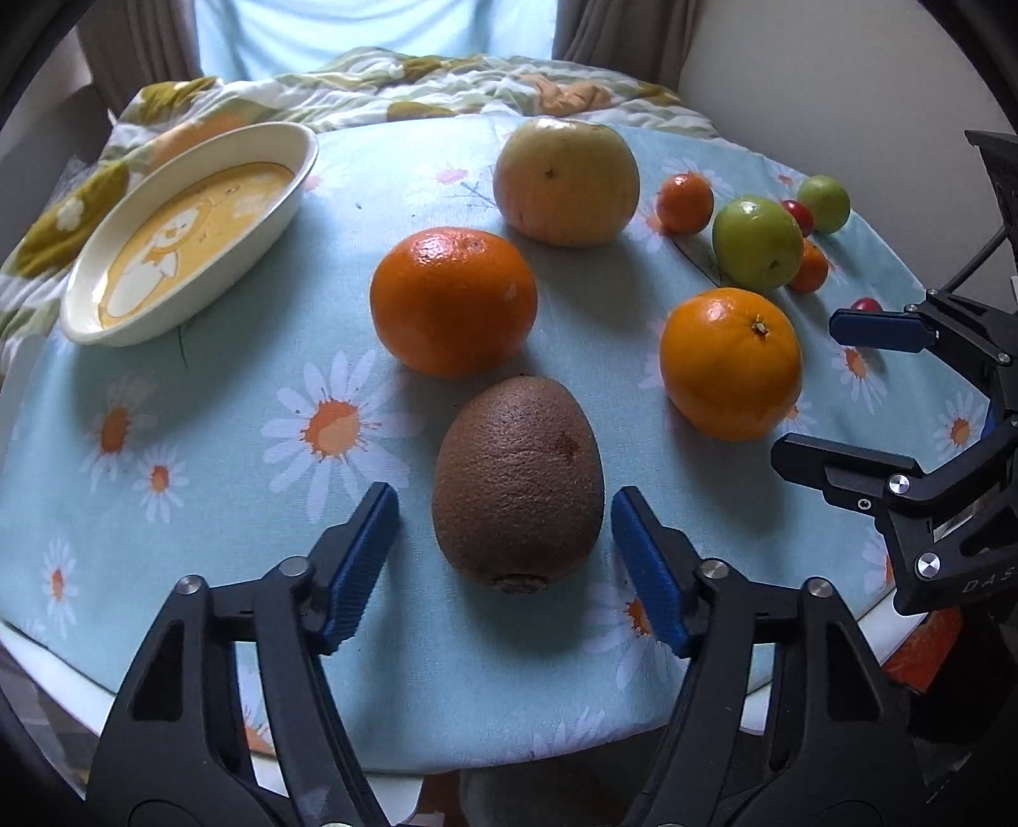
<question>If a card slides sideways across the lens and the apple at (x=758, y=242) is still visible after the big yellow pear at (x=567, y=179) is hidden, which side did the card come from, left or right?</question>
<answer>left</answer>
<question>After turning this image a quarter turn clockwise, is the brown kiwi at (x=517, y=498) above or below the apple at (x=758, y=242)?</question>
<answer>above</answer>
